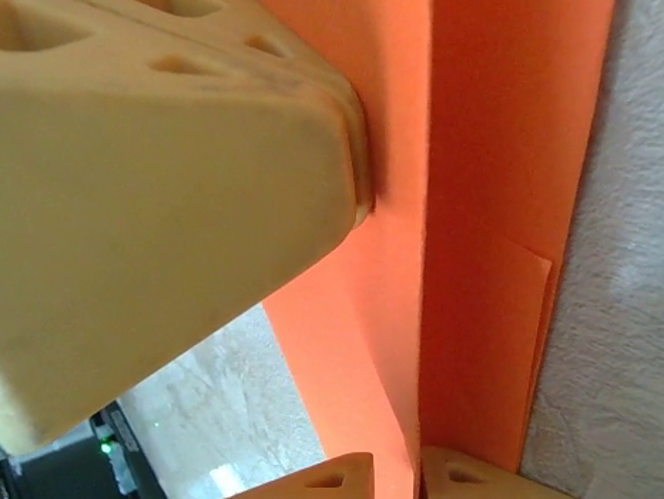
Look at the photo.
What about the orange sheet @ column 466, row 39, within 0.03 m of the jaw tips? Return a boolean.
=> false
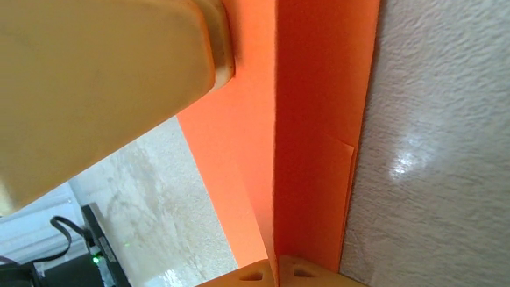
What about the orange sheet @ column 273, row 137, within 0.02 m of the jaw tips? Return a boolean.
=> false
